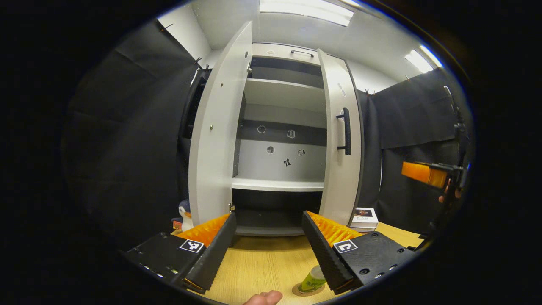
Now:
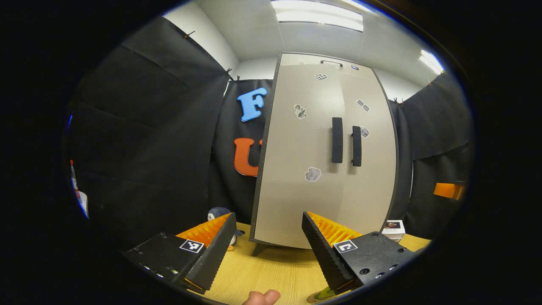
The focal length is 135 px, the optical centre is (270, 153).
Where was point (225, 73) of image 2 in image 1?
[194, 62]
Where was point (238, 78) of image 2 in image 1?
[207, 66]
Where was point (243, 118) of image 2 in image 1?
hidden
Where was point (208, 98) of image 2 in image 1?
[175, 88]
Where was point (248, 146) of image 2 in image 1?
hidden
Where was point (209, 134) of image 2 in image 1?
[175, 125]
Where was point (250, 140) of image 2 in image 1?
hidden
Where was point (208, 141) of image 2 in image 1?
[174, 132]
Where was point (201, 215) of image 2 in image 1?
[174, 208]
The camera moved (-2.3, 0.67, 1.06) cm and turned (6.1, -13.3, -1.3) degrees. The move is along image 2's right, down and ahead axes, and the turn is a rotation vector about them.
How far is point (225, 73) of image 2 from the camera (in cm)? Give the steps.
Match in image 1: (194, 62)
Lens distortion: too large to triangulate
Depth by eye ≈ 87.1 cm
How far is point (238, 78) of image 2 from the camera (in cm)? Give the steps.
Match in image 1: (207, 66)
Lens distortion: too large to triangulate
Depth by eye ≈ 101.6 cm
